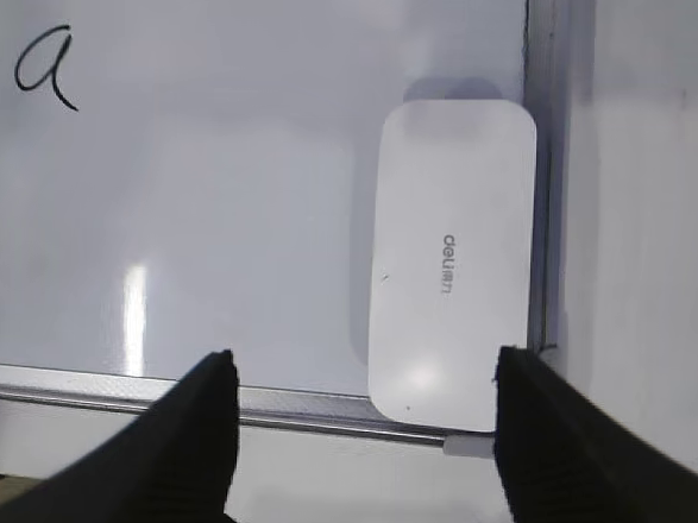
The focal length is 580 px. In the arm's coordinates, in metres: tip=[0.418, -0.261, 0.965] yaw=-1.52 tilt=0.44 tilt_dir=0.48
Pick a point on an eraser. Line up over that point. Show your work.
Eraser: pixel (452, 268)
Spot straight below the gripper: (413, 318)
Gap right in the picture ~ 0.016 m
Gap up in the picture ~ 0.020 m
Picture right, in the arm's axes = (cos(yaw), sin(yaw)) = (cos(-1.52), sin(-1.52)) = (0.051, -0.999)
Picture up, in the arm's axes = (-sin(yaw), cos(yaw)) = (0.999, 0.051)
Move = gap right * picture right + gap up * picture up = 0.016 * (0.051, -0.999) + 0.020 * (0.999, 0.051) = (0.021, -0.015) m
Target = tip + move = (0.418, -0.261) + (0.021, -0.015) = (0.439, -0.276) m
Distance to move = sqrt(0.021**2 + (-0.015)**2) = 0.026 m
Already lined up (within 0.02 m)? 0.026 >= 0.02, so no
